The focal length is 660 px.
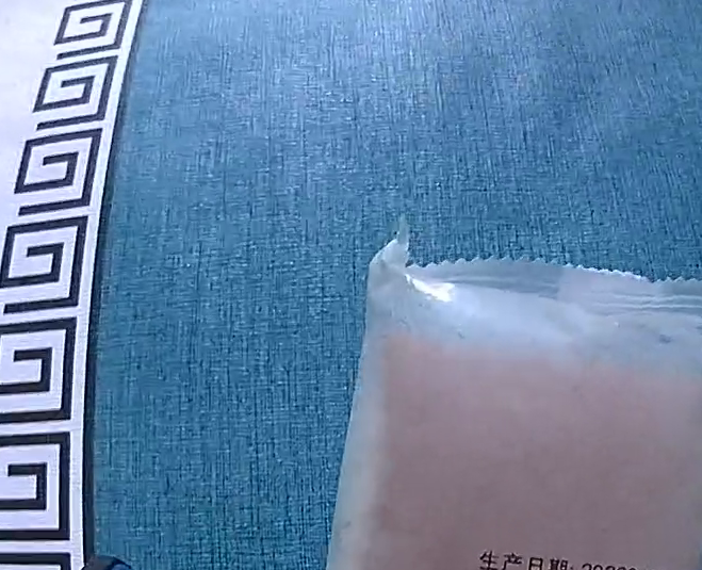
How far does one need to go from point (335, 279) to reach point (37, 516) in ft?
0.266

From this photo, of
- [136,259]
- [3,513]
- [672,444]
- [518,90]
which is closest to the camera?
[672,444]

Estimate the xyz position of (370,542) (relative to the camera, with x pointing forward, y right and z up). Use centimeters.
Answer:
(9.2, 0.2, -3.8)

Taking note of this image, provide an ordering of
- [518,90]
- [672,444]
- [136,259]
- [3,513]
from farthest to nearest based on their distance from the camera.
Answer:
1. [518,90]
2. [136,259]
3. [3,513]
4. [672,444]

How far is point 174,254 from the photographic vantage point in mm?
143

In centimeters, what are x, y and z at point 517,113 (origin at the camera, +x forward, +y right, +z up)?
(16.0, 4.1, 4.4)

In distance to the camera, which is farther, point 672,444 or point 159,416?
point 159,416

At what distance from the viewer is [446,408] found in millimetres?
96

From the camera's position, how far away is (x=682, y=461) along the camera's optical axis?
0.304ft

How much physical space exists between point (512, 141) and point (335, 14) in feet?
0.204

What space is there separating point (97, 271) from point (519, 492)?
102 millimetres

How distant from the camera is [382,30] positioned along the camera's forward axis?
171 mm

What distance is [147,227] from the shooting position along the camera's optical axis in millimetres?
146

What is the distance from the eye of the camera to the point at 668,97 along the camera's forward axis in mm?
164

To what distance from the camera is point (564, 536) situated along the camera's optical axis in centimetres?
9.0

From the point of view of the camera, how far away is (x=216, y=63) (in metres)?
0.165

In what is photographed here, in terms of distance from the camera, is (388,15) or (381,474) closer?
(381,474)

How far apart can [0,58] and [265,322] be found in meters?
0.121

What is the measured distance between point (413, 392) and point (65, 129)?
0.388 feet

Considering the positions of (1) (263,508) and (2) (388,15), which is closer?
(1) (263,508)

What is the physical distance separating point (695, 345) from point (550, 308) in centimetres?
2.6

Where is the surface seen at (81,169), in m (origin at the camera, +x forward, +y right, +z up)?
(0.153, -0.067, 0.030)

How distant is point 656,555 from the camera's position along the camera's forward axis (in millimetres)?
89
